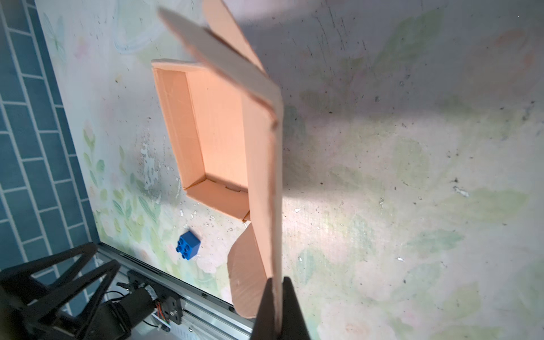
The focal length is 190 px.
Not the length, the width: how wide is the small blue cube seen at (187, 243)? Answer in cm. About 4.1 centimeters
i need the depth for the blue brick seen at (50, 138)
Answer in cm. About 51.4 centimeters
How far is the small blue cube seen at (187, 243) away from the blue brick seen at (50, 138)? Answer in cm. About 53.3 centimeters
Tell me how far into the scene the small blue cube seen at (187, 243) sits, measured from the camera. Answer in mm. About 328 millimeters
